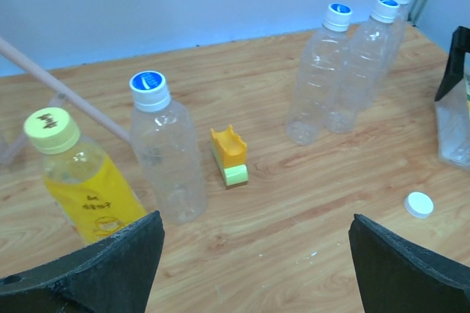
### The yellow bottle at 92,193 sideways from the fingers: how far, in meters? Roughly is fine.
0.13 meters left

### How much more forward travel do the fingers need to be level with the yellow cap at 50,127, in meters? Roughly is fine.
approx. 0.08 meters

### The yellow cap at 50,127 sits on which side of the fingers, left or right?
left

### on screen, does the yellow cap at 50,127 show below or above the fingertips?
above

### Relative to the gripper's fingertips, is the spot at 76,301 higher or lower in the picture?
lower

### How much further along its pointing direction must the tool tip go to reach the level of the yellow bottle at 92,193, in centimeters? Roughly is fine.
approx. 7 centimeters

